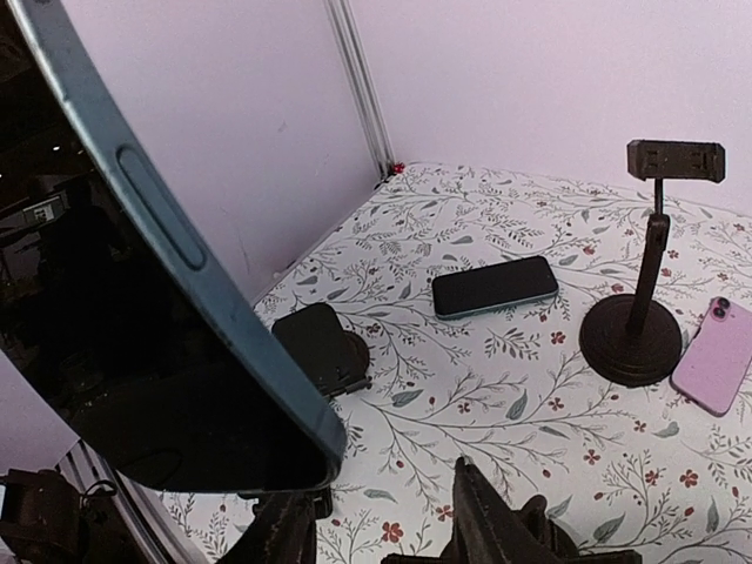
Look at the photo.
The blue-edged phone near (x=126, y=323) is the target. How far do I shift sideways and vertically to align?
A. left: 3.4 cm, up: 6.3 cm
B. right: 3.4 cm, up: 6.3 cm
C. left: 3.4 cm, down: 6.3 cm
D. right: 3.4 cm, down: 6.3 cm
A.
fingers to the phone stand near (x=630, y=335) how far
A. 34.7 cm
B. 58.6 cm
A.
Should you shift left or right to be lined up with the pink phone near (x=709, y=375)?
A. right
B. left
A.
What forward distance along the tool axis separates the fingertips from the pink phone near (x=709, y=375)?
A. 15.4 cm
B. 7.5 cm
C. 10.7 cm
D. 5.2 cm
A.
